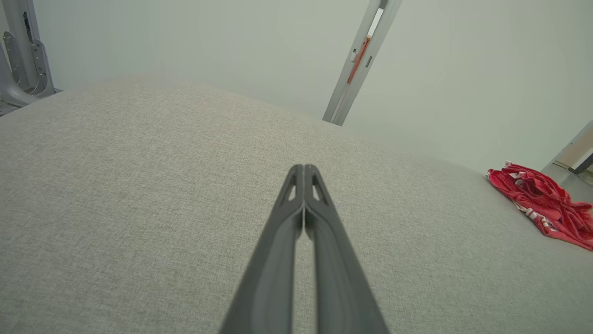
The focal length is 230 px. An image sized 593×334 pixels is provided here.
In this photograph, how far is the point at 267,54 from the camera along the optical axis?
72.6cm

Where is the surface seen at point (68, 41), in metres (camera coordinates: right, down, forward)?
(-0.762, -0.391, 0.705)

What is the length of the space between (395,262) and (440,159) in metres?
0.408

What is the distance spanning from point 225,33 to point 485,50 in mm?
823

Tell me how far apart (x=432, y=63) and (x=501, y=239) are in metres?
0.591

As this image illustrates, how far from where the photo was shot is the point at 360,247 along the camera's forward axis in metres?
0.243

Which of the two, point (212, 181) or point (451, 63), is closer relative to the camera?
point (212, 181)

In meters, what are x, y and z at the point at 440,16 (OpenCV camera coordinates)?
(0.422, -0.419, 0.645)

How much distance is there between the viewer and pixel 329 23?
26.58 inches

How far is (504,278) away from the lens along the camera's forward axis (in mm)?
275

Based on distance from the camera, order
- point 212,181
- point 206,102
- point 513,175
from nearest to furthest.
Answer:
point 212,181 < point 206,102 < point 513,175

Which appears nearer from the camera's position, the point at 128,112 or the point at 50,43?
the point at 128,112

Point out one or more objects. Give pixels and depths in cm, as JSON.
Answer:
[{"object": "garment", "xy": [544, 204], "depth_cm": 42.5}]

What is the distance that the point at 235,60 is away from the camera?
0.736m

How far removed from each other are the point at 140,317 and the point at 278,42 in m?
0.735

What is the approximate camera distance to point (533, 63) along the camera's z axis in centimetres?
70.8

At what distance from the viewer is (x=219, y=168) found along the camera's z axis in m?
0.271

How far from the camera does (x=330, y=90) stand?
788 mm
